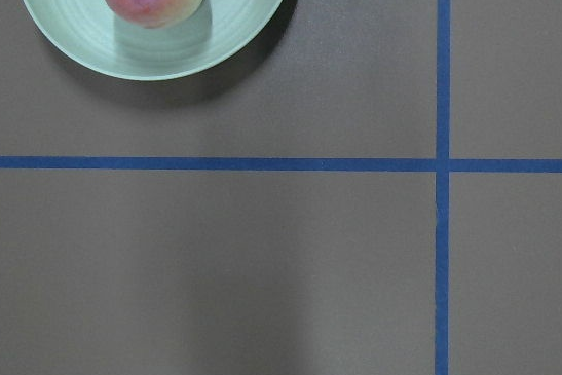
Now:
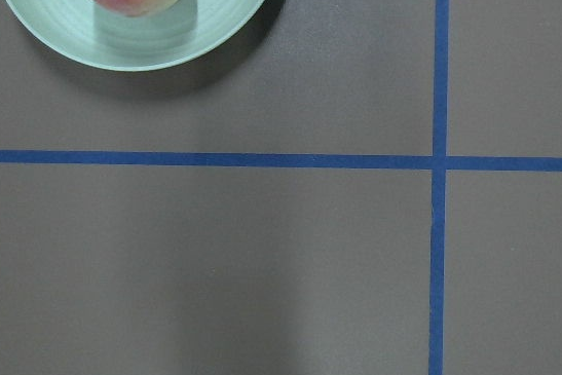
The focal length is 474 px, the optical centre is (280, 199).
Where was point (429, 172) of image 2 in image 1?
[433, 174]
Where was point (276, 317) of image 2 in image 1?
[287, 315]
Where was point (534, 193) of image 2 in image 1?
[535, 194]
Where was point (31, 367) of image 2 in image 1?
[51, 364]
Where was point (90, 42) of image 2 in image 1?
[109, 54]
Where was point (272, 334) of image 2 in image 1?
[283, 331]
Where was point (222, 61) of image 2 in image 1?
[234, 70]
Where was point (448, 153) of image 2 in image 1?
[451, 156]
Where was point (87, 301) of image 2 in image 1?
[105, 300]
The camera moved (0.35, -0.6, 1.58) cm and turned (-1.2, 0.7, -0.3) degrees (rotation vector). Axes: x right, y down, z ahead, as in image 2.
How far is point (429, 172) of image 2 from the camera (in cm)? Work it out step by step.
In image 1: (433, 174)
Lens distortion: small
Without the rotation = (433, 174) rotated by (1.2, -0.7, 0.3) degrees = (427, 165)
Disparity in y = 165 − 172 = -7 px, too small to triangulate
Depth ≈ 36.0 cm
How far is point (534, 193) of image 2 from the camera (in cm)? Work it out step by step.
In image 1: (535, 194)
Lens distortion: small
Without the rotation = (535, 194) rotated by (1.2, -0.7, 0.3) degrees = (528, 185)
Disparity in y = 185 − 193 = -8 px, too small to triangulate
Depth ≈ 35.5 cm
